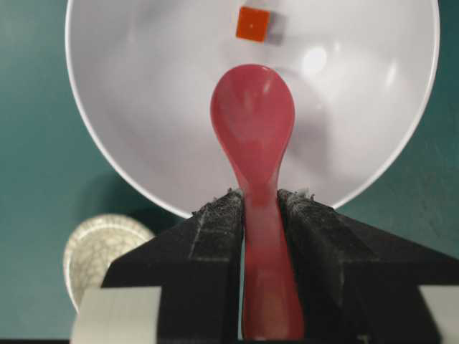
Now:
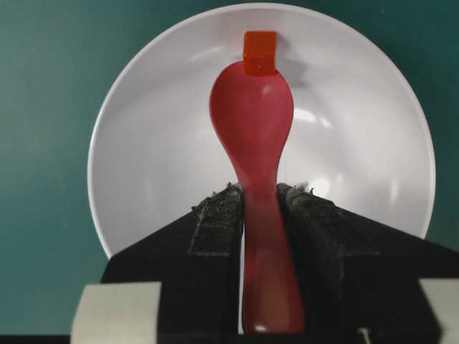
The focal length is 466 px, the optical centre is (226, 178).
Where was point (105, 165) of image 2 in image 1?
[84, 41]
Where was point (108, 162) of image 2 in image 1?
[87, 38]
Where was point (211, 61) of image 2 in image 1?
out of view
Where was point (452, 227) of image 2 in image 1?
[453, 111]
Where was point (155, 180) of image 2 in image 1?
[140, 63]
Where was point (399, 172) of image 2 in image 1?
[401, 44]
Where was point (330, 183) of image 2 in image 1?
[326, 63]
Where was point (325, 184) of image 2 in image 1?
[322, 65]
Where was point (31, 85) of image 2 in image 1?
out of view
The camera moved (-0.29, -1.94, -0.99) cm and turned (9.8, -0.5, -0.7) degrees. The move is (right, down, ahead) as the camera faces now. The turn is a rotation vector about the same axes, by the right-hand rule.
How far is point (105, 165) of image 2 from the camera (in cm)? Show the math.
Same point in image 1: (84, 41)
Lens distortion: small
With the camera's turn undone = (84, 41) rotated by (-9.8, 0.5, 0.7) degrees = (94, 123)
Shift in y = 123 − 165 = -42 px
Pixels from centre = 123 − 178 = -55 px
Depth = (focal length × move down − pixels from centre × move ahead) / shift = (466 × (-1.94) − (-55) × (-0.99)) / (-42) = (-904.04 − 54.45) / (-42) = -958.49 / (-42) = 22.8 cm
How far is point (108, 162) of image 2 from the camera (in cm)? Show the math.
Same point in image 1: (87, 38)
Lens distortion: small
With the camera's turn undone = (87, 38) rotated by (-9.8, 0.5, 0.7) degrees = (97, 120)
Shift in y = 120 − 162 = -42 px
Pixels from centre = 120 − 178 = -58 px
Depth = (focal length × move down − pixels from centre × move ahead) / shift = (466 × (-1.94) − (-58) × (-0.99)) / (-42) = (-904.04 − 57.42) / (-42) = -961.46 / (-42) = 22.9 cm
